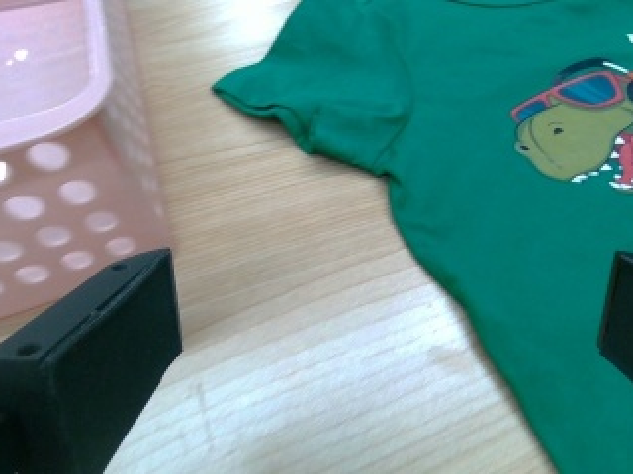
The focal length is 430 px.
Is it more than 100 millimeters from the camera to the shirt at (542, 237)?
yes

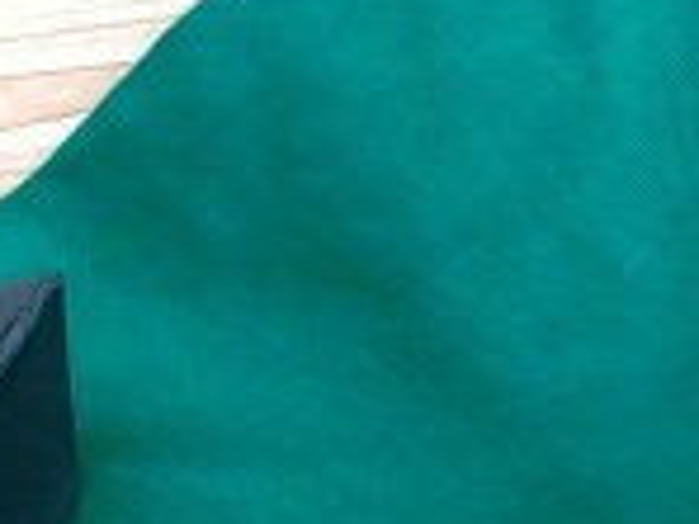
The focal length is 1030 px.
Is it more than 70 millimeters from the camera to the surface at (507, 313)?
yes

